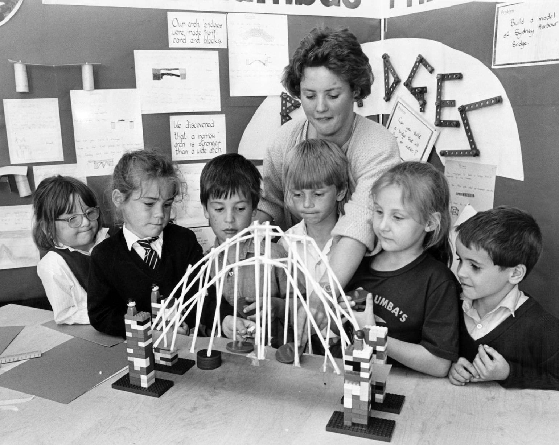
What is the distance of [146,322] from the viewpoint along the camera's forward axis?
1.27 metres

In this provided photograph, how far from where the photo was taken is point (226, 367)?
4.67ft

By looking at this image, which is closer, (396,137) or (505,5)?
(505,5)

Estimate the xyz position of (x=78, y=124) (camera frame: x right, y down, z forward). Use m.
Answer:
(-0.88, -0.43, 2.20)

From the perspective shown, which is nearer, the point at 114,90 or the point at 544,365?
the point at 544,365

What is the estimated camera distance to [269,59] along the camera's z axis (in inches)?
96.1

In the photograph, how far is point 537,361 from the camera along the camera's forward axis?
4.40 feet

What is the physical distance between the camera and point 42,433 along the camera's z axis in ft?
3.69

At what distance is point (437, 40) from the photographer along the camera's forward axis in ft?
7.24

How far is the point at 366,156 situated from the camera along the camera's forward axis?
1.64 metres

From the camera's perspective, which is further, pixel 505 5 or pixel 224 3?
pixel 224 3

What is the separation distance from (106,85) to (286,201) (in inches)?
42.0

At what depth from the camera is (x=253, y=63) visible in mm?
2418

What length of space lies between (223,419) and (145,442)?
0.18 meters

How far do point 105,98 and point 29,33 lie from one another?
1.24 feet

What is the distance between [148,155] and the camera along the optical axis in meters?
1.75

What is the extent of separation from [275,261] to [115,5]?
1.62 meters

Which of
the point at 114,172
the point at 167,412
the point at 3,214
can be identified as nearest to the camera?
the point at 167,412

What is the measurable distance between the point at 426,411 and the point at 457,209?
3.88 feet

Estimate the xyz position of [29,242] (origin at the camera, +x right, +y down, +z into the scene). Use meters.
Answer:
(-1.11, 0.09, 2.23)

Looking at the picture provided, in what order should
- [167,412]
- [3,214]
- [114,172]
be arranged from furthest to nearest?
1. [3,214]
2. [114,172]
3. [167,412]

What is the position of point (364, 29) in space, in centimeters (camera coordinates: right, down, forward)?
(44, -99, 257)

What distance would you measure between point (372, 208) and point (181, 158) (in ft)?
3.85
